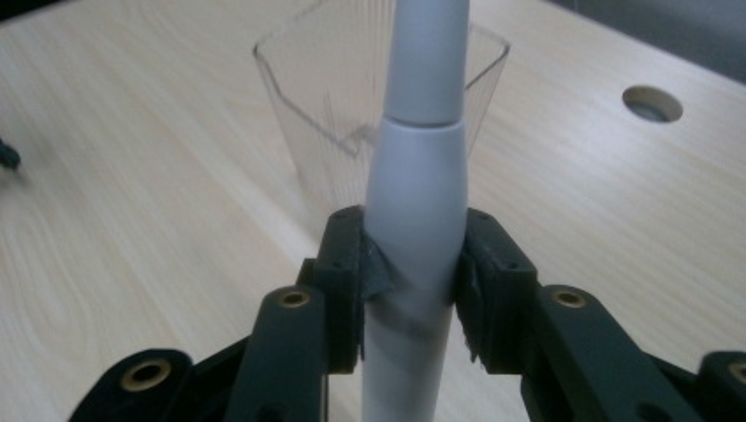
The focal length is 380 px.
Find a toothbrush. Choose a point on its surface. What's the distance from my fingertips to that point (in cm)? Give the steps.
Where the fingertips would meet: at (402, 233), depth: about 11.2 cm
Toothbrush: at (416, 189), depth: about 8.1 cm
Forward = object depth - fingertip depth = 8.1 - 11.2 = -3.1 cm
Right of the fingertips: about 0.0 cm
Down from the fingertips: about -1.1 cm
Straight-line distance = sqrt(forward^2 + right^2 + down^2) = sqrt((-3.1)^2 + 0.0^2 + (-1.1)^2) = 3.3 cm
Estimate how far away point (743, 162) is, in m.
0.299
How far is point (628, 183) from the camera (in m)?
0.288
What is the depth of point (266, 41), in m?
0.213
